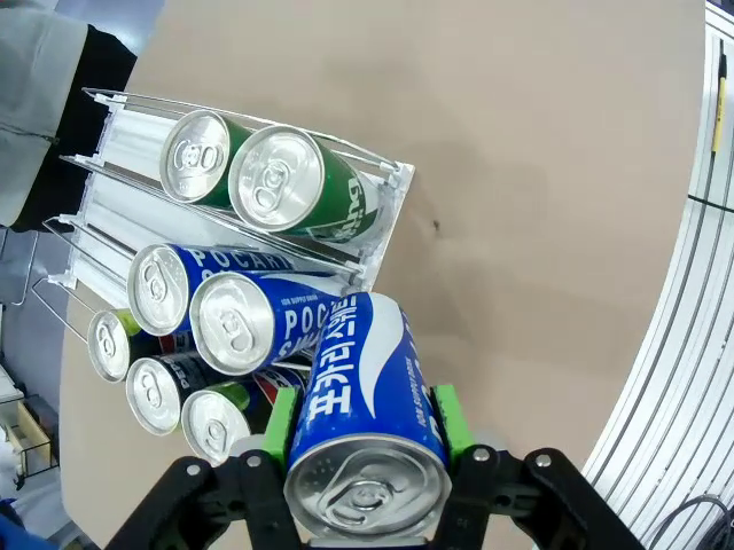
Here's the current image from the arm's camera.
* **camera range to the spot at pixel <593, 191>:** 27.7 centimeters.
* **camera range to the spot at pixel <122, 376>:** 24.7 centimeters.
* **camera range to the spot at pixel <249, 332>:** 19.6 centimeters.
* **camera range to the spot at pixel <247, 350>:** 19.7 centimeters.
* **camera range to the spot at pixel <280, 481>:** 9.6 centimeters.
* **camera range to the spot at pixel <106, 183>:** 40.2 centimeters.
